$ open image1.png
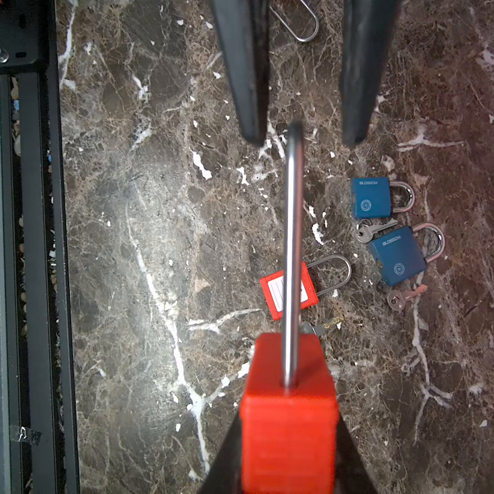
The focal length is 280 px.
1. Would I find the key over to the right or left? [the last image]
right
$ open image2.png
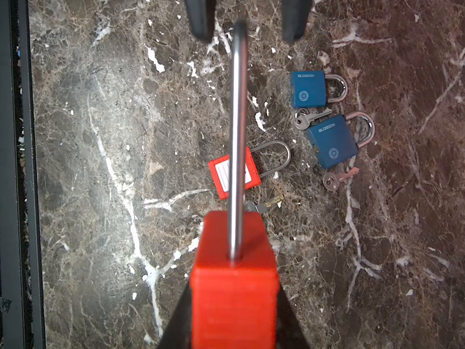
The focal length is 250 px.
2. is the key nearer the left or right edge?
right
